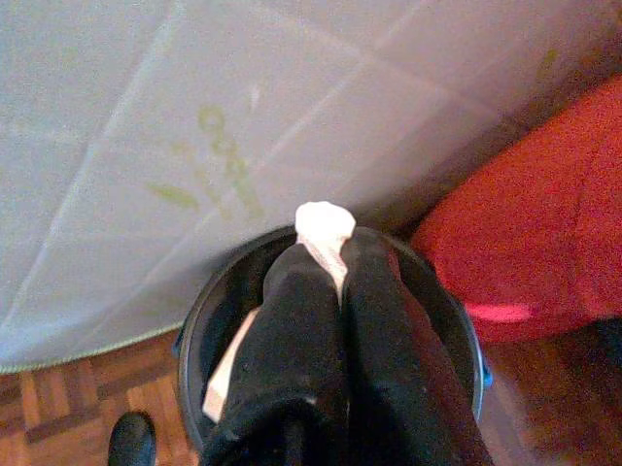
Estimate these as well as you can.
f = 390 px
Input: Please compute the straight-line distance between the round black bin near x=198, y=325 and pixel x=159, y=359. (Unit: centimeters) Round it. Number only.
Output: 31
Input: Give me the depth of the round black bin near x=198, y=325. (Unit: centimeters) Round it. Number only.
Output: 37
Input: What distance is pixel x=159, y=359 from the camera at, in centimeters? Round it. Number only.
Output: 62
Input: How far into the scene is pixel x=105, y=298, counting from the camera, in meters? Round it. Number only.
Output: 0.37
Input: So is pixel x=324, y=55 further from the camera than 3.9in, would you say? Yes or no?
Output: yes
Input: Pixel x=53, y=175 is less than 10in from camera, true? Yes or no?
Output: yes
